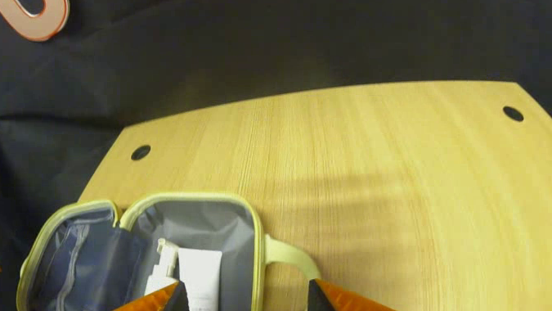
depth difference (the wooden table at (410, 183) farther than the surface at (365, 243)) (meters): 0.049
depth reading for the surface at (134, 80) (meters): 0.497
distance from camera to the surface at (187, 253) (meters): 0.312
